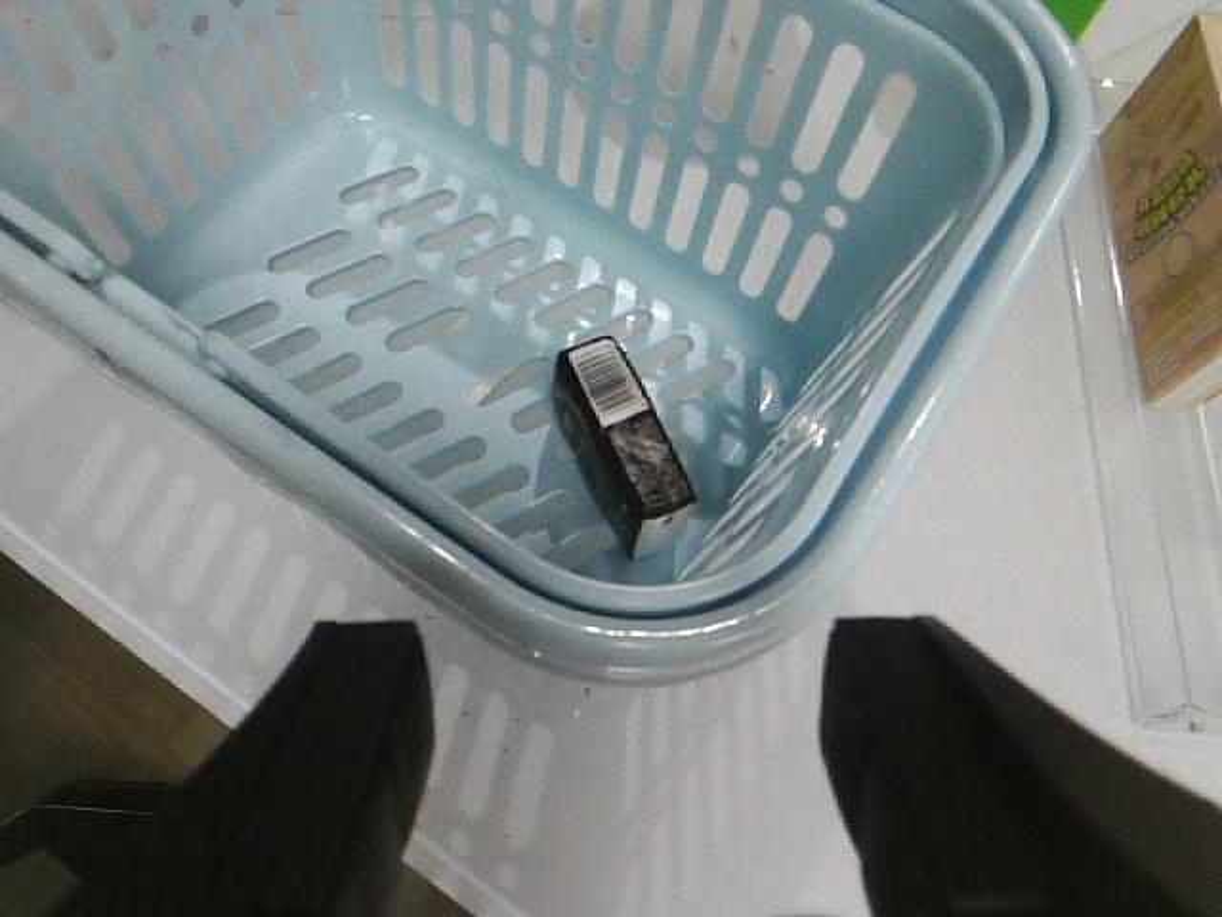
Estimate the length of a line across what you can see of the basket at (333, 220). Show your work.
Real size ≈ 20.1 cm
Edge pixels: (75, 338), (980, 338)
Size in pixels = 980 − 75 = 905 px
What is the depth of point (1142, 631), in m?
0.387
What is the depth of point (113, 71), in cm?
33.3
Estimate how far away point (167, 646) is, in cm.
35.5
